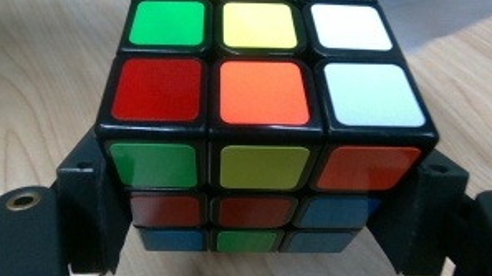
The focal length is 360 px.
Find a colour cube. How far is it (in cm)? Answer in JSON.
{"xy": [264, 126], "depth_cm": 6.4}
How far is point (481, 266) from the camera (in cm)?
6.1
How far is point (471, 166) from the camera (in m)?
0.166
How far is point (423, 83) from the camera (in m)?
0.200
